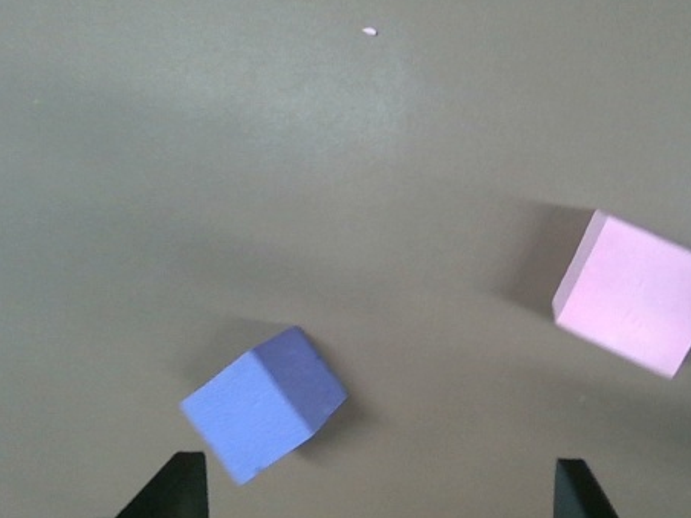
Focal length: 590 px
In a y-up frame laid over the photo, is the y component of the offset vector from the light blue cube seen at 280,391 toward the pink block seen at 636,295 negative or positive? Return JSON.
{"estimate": "positive"}
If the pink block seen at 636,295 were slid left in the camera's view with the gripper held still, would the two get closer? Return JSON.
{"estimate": "yes"}
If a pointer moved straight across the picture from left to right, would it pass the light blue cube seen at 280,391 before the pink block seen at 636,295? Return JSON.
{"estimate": "yes"}
